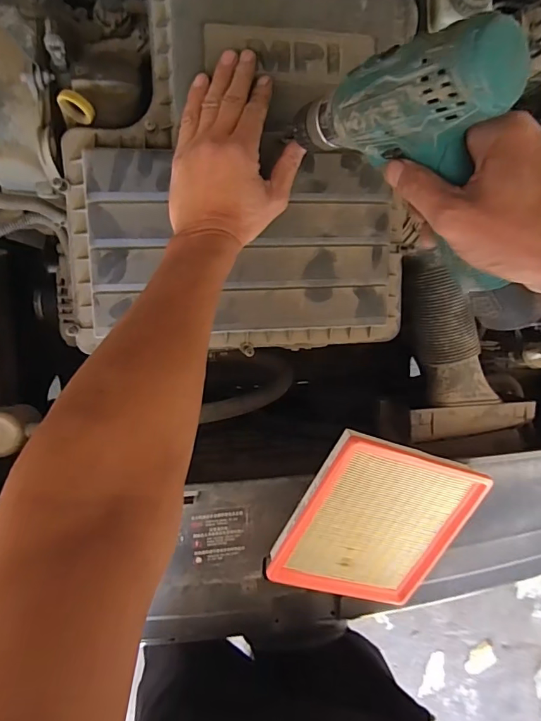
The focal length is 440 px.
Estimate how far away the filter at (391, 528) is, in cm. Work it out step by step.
Edges: (265, 575), (491, 480)
Actual size ≈ 28.0 cm
Apparent size = √((491 - 265)² + (575 - 480)²) = 245 px
Distance = focal length × actual size / apparent size = 440 × 28.0 / 245 = 50.3 cm
